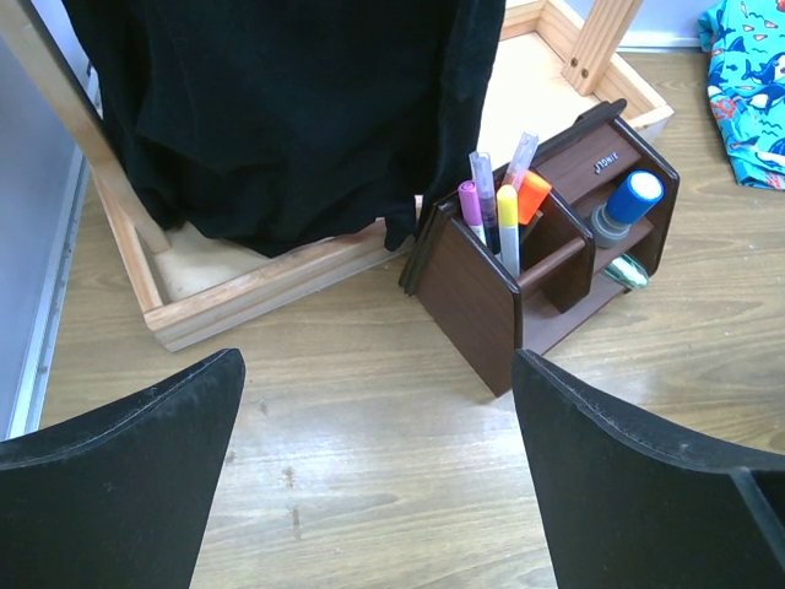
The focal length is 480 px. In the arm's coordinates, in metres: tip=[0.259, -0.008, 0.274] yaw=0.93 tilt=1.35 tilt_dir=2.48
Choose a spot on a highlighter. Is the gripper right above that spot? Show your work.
Highlighter: pixel (467, 190)
Going straight down, the gripper lands at: (353, 475)
Error right in the image ≈ 0.064 m
Error up in the image ≈ 0.156 m
Image right, in the arm's axes = (cos(yaw), sin(yaw)) = (cos(0.93), sin(0.93)) = (0.598, 0.802)
Image up, in the arm's axes = (-sin(yaw), cos(yaw)) = (-0.802, 0.598)
Move = error right × image right + error up × image up = 0.064 × (0.598, 0.802) + 0.156 × (-0.802, 0.598) = (-0.087, 0.145) m
New position = tip + move = (0.259, -0.008) + (-0.087, 0.145) = (0.172, 0.137) m
Length of the move = √((-0.087)² + 0.145²) = 0.169 m
Lined up (within 0.02 m)? 0.169 ≥ 0.02, so no
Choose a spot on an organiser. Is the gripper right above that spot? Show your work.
Organiser: pixel (492, 312)
Going straight down, the gripper lands at: (353, 475)
Error right in the image ≈ 0.094 m
Error up in the image ≈ 0.101 m
Image right, in the arm's axes = (cos(yaw), sin(yaw)) = (cos(0.93), sin(0.93)) = (0.598, 0.802)
Image up, in the arm's axes = (-sin(yaw), cos(yaw)) = (-0.802, 0.598)
Move = error right × image right + error up × image up = 0.094 × (0.598, 0.802) + 0.101 × (-0.802, 0.598) = (-0.025, 0.136) m
New position = tip + move = (0.259, -0.008) + (-0.025, 0.136) = (0.234, 0.128) m
Length of the move = √((-0.025)² + 0.136²) = 0.138 m
Lined up (within 0.02 m)? 0.138 ≥ 0.02, so no
